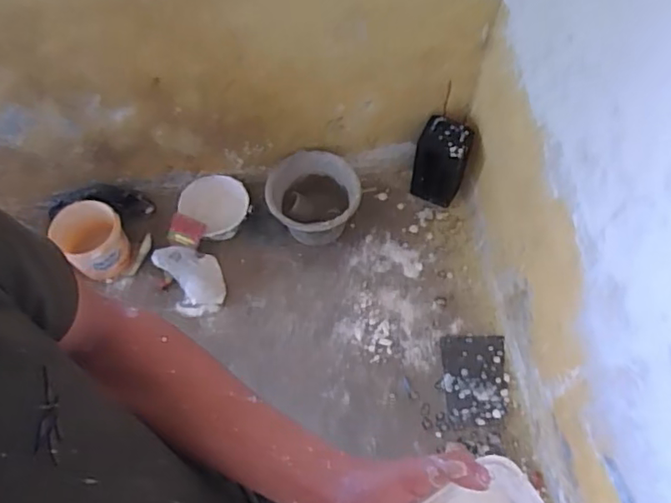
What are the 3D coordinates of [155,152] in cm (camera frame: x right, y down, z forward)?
(-48.1, -26.5, 157.5)

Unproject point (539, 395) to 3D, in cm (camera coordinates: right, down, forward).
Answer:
(47.4, 33.4, 131.6)

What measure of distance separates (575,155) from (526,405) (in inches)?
27.92

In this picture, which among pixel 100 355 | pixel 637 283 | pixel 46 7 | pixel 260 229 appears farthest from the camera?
pixel 260 229

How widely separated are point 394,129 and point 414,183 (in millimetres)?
196

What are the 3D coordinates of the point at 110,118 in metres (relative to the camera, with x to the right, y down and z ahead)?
(-0.539, -0.319, 1.416)

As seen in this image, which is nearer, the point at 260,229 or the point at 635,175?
the point at 635,175

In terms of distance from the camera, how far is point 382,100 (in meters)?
1.51

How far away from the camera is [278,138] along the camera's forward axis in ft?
5.17

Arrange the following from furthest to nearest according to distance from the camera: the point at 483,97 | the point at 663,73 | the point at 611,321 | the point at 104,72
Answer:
the point at 483,97 → the point at 104,72 → the point at 611,321 → the point at 663,73

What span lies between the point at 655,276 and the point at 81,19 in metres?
1.16

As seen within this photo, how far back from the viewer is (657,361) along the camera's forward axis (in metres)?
0.85

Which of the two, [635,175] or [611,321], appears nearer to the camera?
[635,175]

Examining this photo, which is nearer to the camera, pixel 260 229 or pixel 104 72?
pixel 104 72

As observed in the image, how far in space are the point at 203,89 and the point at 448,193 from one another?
72.8 centimetres

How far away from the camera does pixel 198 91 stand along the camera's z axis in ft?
4.63

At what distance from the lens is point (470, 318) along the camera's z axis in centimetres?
163.7

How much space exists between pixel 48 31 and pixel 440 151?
0.95 meters

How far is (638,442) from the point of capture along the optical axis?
0.92m

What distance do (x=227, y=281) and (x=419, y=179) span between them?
0.62 meters

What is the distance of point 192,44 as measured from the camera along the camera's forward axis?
1.31 meters

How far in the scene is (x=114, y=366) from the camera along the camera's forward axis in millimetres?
439

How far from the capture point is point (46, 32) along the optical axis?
1.21 metres
